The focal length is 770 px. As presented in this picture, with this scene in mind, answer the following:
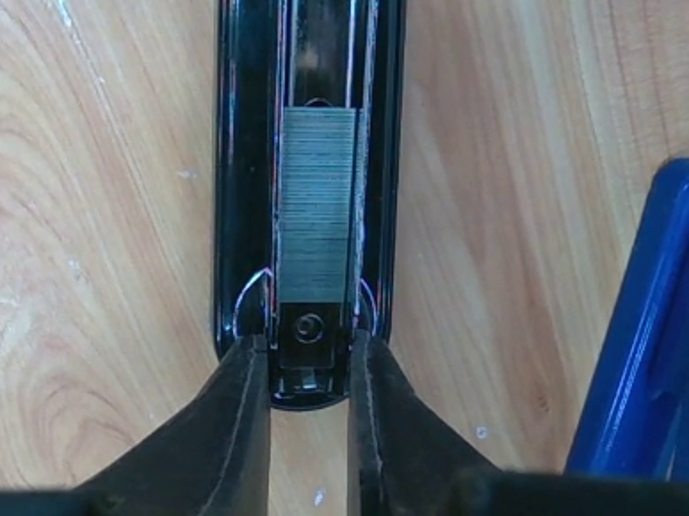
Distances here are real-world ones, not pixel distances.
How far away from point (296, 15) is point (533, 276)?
0.262ft

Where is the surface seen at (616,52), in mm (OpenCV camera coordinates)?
(55, -42, 158)

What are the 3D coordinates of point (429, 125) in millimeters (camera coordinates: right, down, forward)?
(17, -27, 155)

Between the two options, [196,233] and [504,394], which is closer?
[196,233]

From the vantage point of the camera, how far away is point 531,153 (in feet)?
0.528

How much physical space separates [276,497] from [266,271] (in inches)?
2.42

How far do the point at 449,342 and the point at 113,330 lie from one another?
7.2cm

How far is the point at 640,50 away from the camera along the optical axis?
0.159m

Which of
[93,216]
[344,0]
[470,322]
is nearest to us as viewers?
[344,0]

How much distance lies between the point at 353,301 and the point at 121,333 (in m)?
0.050

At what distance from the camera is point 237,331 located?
145 millimetres

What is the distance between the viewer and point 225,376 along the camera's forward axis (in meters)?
0.118

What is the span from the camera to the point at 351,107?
128 mm

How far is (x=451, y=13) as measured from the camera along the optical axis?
14.9 cm

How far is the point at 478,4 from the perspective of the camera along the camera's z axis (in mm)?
150

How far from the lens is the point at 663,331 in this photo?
167mm

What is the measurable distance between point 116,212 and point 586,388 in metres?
0.113

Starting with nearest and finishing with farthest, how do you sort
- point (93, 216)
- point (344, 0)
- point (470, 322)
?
point (344, 0), point (93, 216), point (470, 322)

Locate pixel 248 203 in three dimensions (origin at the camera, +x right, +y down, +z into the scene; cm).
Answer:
(-1.7, -1.0, 13.7)

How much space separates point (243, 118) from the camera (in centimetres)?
13.3

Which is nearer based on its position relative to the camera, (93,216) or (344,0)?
(344,0)
